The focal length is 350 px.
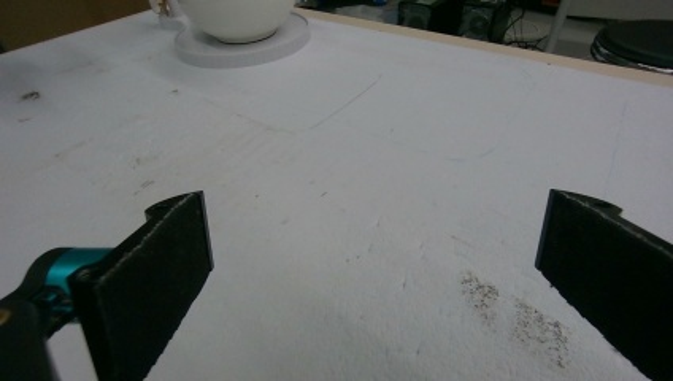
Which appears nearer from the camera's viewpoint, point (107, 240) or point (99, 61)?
point (107, 240)

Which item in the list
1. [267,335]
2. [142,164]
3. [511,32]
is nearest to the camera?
[267,335]

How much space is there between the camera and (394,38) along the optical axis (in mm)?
420

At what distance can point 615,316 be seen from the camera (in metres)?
0.072

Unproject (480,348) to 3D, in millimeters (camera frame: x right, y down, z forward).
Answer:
(63, 69, 150)

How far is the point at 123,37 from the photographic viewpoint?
0.483 meters

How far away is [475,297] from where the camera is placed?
167 mm

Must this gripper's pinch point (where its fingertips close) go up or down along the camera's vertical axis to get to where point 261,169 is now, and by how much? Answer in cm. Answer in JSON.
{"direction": "up", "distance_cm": 2.2}

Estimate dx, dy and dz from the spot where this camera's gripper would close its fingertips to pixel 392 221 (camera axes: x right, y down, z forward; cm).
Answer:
(2.5, 1.2, 9.3)

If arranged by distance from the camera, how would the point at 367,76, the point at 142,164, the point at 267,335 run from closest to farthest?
the point at 267,335 < the point at 142,164 < the point at 367,76

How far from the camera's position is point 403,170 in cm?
23.9

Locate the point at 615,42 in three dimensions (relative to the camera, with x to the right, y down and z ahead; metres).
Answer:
(0.685, -0.363, 0.841)

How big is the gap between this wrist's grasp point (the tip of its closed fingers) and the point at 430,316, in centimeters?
8.1

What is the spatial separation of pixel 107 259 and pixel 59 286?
0.038ft

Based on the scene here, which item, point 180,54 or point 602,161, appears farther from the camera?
point 180,54

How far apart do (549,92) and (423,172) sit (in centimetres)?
16.6

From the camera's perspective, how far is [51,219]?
0.729ft

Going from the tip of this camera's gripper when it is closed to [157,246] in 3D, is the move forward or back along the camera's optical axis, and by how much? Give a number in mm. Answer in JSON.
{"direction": "back", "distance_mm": 44}

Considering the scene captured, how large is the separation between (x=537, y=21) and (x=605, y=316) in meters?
2.682

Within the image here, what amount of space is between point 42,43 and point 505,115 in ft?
1.974

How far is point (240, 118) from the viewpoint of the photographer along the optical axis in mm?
302

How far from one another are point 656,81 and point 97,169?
48.2 cm

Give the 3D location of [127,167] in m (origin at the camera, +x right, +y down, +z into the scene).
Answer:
(-0.157, -0.017, 0.259)

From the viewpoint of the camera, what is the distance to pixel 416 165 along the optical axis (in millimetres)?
242

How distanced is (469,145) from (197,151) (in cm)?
20.7

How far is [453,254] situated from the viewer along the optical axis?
18.7cm
